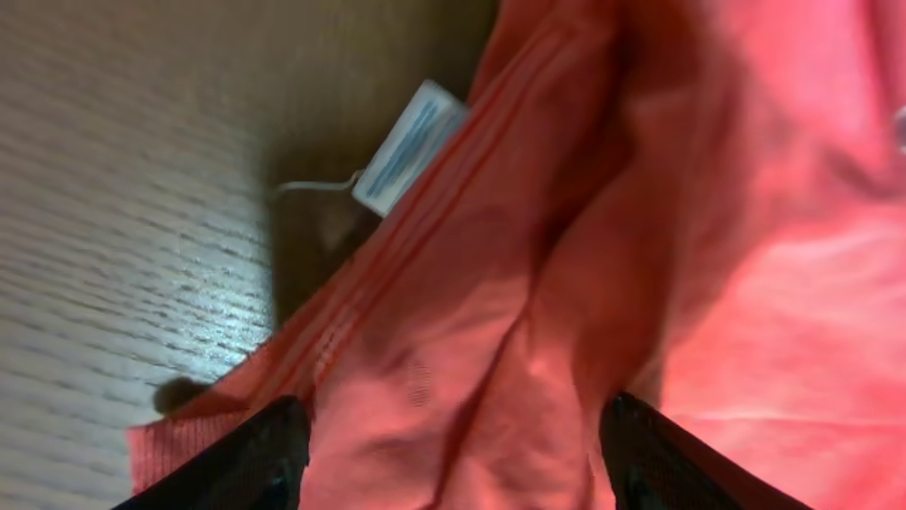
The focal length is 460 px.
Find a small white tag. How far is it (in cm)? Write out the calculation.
Location: (432, 118)
Edge pixels: (371, 209), (448, 93)
Size in pixels = √((448 − 371)² + (209 − 93)²) = 139 px
Physical size ≈ 3.4 cm
Depth = focal length × physical size / size in pixels = 460 × 3.4 / 139 = 11.3 cm
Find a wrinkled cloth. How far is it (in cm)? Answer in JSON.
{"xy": [640, 241], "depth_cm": 11.1}
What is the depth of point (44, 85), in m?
0.096
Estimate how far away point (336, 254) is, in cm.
11.5
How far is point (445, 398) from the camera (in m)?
0.124
